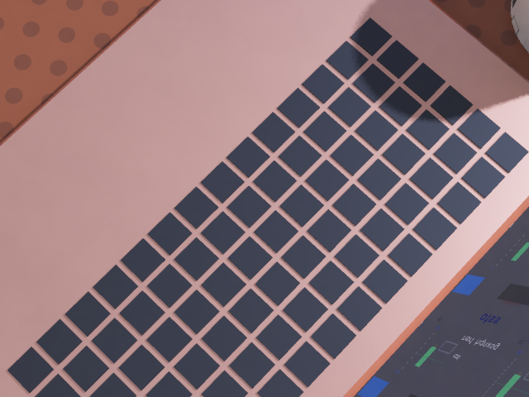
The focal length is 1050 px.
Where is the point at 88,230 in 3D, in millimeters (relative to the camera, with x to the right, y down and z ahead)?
(-89, 16, 532)

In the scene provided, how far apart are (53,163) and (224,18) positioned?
0.120m

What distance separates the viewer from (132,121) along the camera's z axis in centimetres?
55.0

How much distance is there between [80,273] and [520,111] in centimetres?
24.3

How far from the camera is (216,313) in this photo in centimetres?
51.9

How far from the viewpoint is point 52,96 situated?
1.823ft

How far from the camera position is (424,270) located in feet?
1.730

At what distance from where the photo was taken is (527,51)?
57.2 cm

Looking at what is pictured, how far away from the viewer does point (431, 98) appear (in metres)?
0.555

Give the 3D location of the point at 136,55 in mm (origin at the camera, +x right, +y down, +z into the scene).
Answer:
(-68, -76, 561)

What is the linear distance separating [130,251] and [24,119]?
9.8 cm

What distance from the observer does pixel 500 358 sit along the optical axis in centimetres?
43.7

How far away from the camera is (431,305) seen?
519 millimetres

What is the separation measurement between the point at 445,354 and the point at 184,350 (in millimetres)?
128

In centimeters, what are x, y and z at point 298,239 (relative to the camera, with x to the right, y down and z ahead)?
(1.7, 2.1, 53.1)

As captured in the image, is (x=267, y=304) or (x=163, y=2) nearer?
(x=267, y=304)

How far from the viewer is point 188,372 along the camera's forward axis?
51.0 centimetres

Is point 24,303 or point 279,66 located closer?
point 24,303

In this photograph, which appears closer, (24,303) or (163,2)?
(24,303)

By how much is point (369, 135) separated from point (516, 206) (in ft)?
0.273

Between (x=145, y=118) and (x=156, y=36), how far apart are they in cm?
4.7
